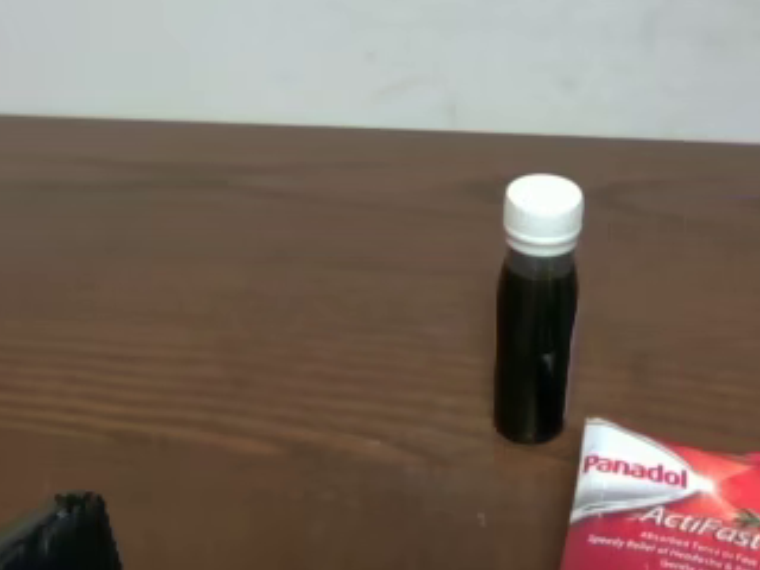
Work out how far the gripper fingertips are from the white cap. Answer in a sentence. Answer: Measured from the fingertips, the white cap is 0.202 m away.
